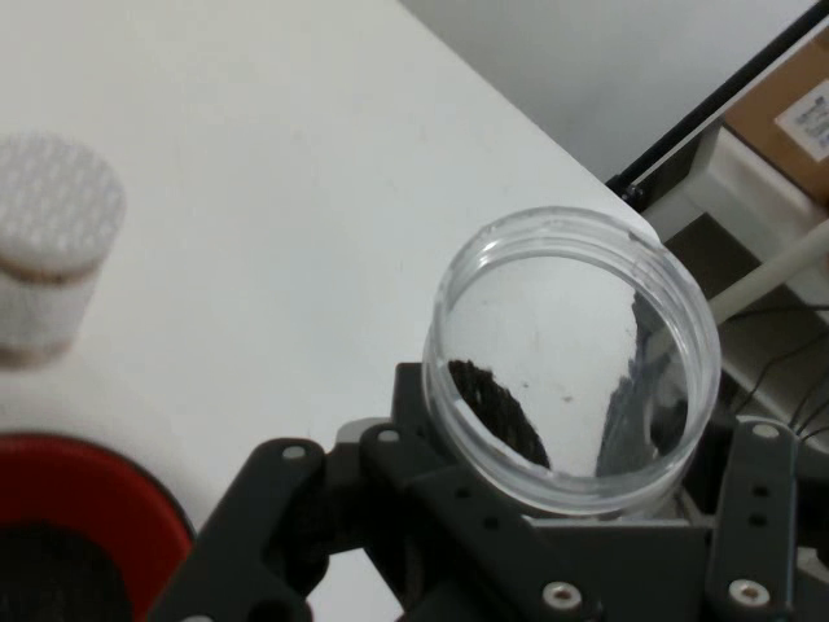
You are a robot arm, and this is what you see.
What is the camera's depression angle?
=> 46 degrees
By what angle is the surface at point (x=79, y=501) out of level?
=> 65 degrees
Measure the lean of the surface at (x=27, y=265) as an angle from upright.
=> 10 degrees
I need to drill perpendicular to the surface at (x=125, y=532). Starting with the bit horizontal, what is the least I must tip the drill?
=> 24 degrees
